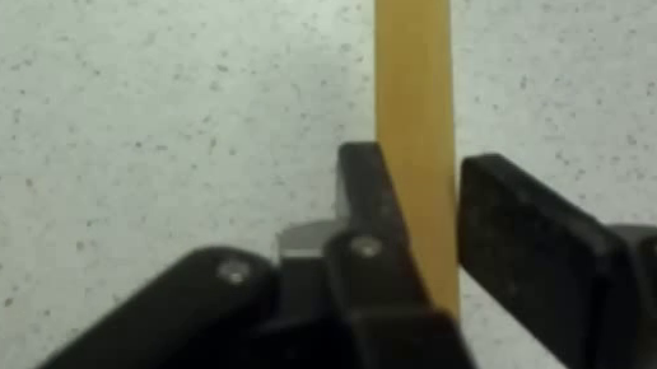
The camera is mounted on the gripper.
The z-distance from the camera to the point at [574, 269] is thirteen centimetres.
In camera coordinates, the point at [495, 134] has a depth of twenty-six centimetres.
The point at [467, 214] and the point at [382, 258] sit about five centimetres from each other.
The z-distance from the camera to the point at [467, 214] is seventeen centimetres.
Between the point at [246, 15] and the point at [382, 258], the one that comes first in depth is the point at [382, 258].
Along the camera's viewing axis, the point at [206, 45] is twenty-six centimetres out.
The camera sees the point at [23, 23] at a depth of twenty-six centimetres.
